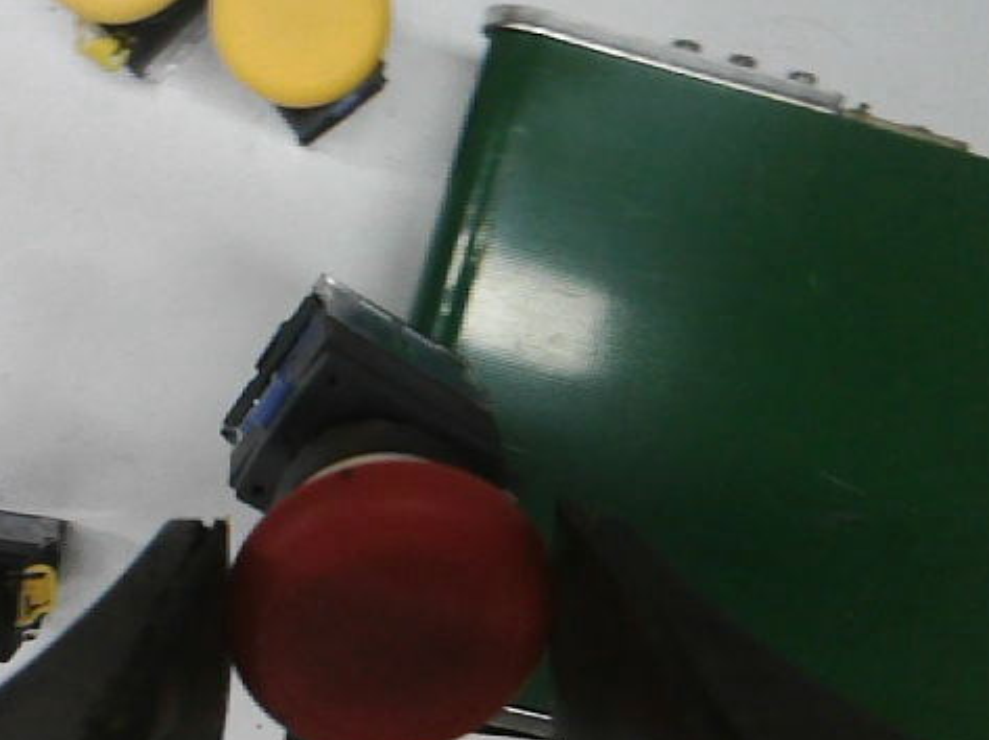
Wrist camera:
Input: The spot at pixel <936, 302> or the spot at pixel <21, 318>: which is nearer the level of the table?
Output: The spot at pixel <21, 318> is lower.
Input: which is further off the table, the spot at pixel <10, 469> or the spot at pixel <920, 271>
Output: The spot at pixel <920, 271> is higher.
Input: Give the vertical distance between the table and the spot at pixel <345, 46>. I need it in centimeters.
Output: Its height is 7.4 cm.
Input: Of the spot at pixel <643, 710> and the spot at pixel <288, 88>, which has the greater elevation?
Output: The spot at pixel <643, 710> is higher.
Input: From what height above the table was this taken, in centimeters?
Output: It's 30.2 cm up.
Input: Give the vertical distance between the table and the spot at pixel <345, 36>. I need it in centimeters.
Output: Its height is 7.4 cm.
